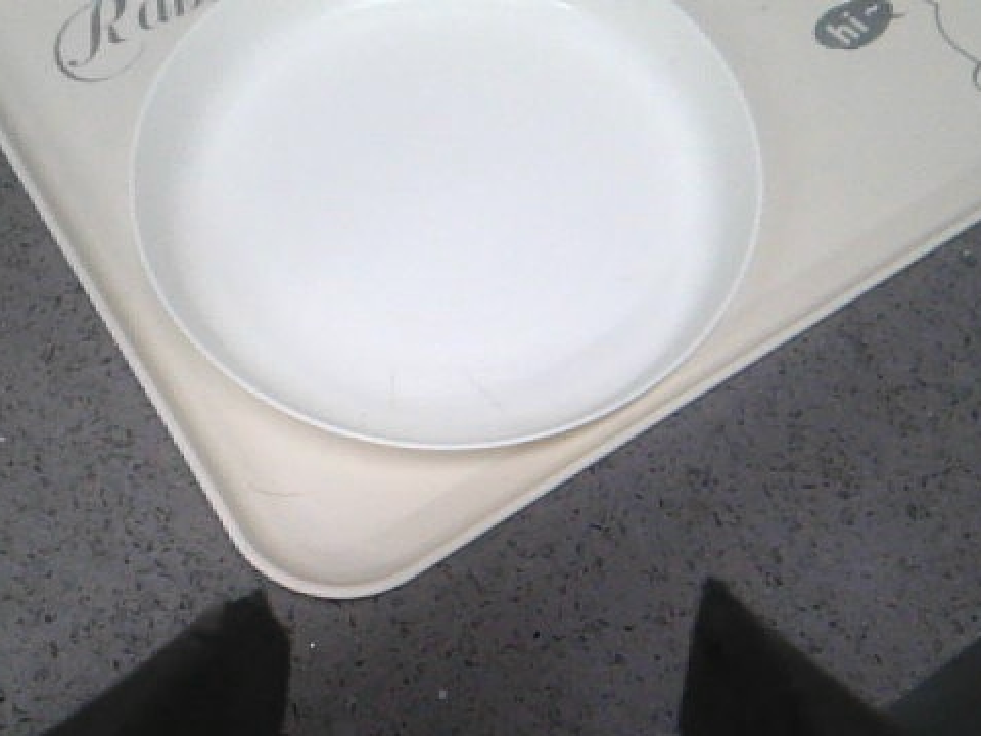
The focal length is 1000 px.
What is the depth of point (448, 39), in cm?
33.7
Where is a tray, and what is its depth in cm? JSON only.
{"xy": [908, 117], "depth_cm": 32.9}
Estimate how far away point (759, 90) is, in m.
0.33
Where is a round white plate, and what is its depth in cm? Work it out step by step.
Location: (450, 223)
Opposite edges: (135, 223), (755, 223)
Span in pixels = 755 − 135 = 620 px
True span ≈ 18.1 cm
Distance from the camera = focal length × true span ÷ span in pixels = 1000 × 18.1 ÷ 620 = 29.2 cm
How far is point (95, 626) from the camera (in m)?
0.26
